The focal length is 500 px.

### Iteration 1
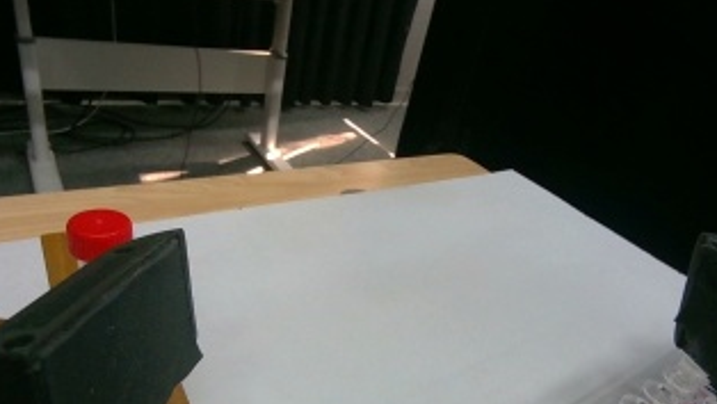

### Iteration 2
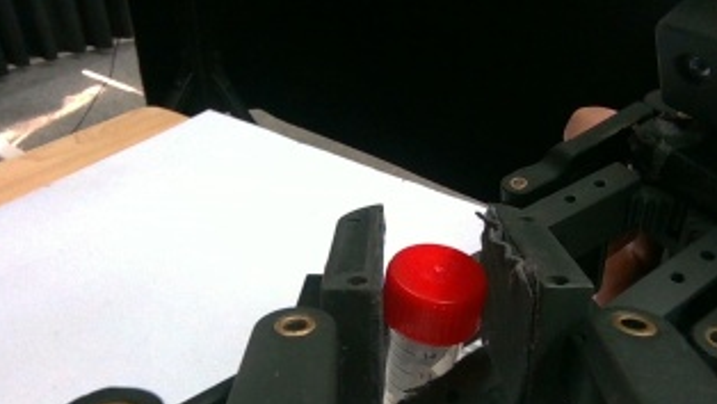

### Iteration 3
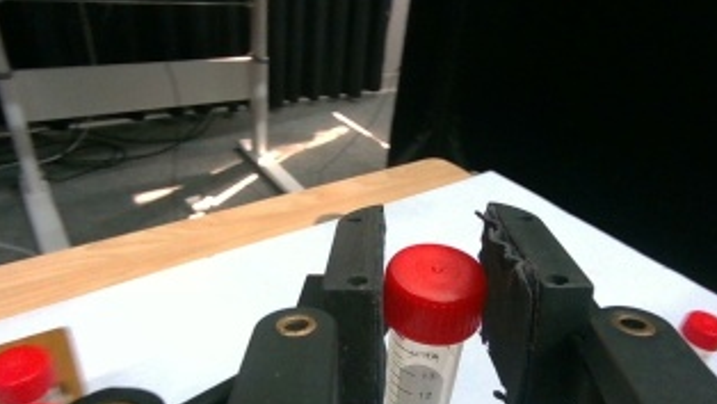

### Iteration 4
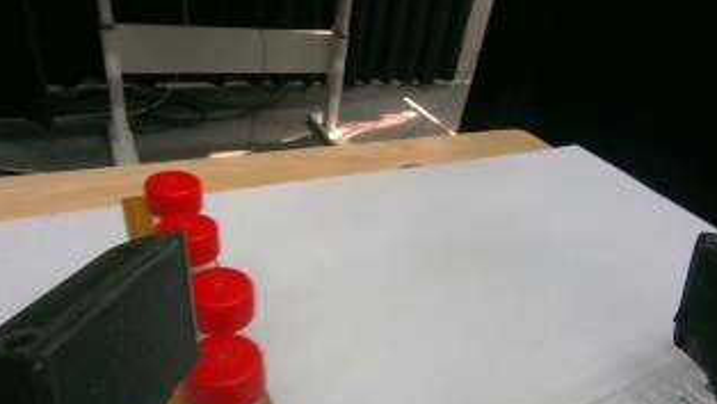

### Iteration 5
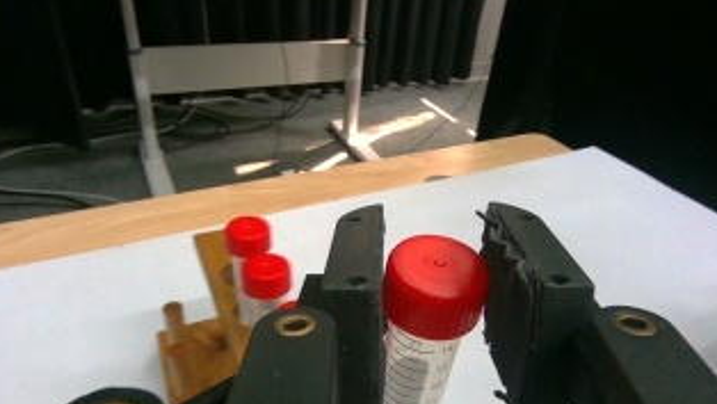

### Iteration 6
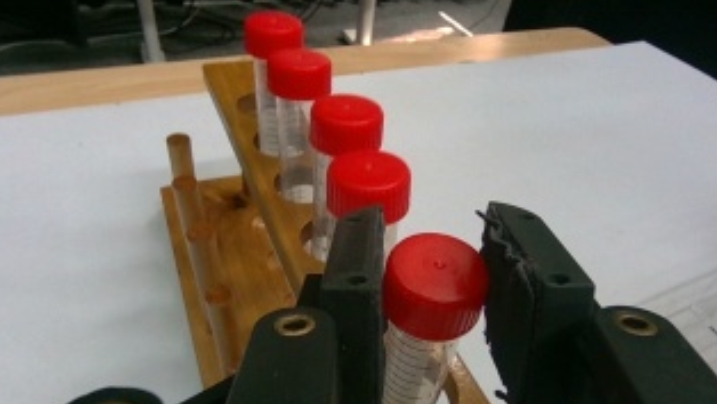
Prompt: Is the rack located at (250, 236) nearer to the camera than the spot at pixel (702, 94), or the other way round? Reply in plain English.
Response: That's the rack located at (250, 236).

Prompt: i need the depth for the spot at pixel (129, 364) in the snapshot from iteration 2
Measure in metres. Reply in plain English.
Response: I'd say 0.30 m.

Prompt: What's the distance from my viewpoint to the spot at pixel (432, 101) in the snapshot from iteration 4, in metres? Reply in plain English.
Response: Approximately 2.50 m.

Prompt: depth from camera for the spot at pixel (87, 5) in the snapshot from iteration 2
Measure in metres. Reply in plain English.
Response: 2.20 m, roughly.

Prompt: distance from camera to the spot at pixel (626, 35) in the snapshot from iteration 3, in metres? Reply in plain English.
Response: Maybe 1.04 m.

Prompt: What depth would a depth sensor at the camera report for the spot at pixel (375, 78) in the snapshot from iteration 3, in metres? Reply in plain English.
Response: 2.72 m or so.

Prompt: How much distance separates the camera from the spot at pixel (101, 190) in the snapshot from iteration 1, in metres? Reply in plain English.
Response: I'd say 0.47 m.

